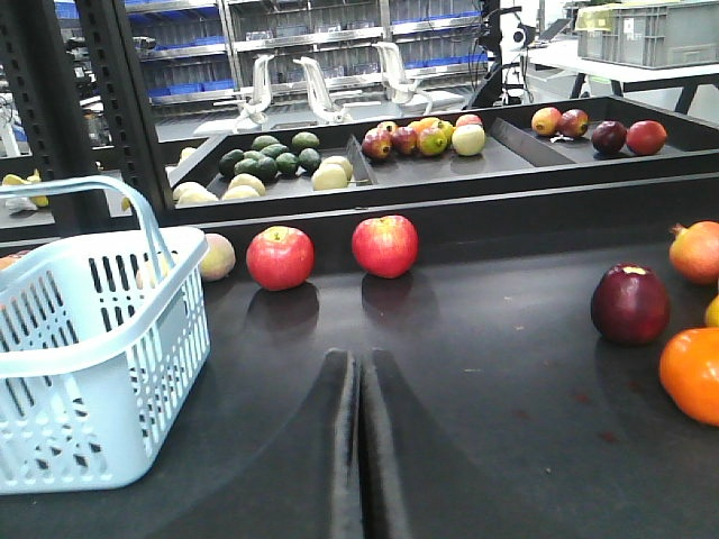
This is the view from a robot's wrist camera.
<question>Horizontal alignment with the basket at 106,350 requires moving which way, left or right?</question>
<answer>Left.</answer>
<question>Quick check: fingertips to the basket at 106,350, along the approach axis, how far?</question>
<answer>The basket at 106,350: 258 millimetres.</answer>
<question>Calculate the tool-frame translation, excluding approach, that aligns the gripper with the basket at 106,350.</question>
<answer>Shift 181 millimetres to the left and 143 millimetres down.</answer>
